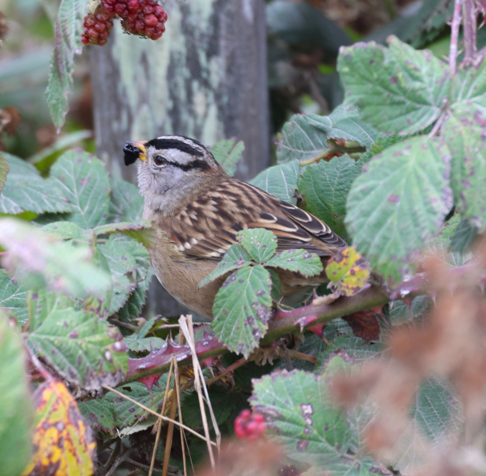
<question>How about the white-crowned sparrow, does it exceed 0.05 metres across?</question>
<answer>yes</answer>
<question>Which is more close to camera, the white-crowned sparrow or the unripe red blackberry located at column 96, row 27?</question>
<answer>the unripe red blackberry</answer>
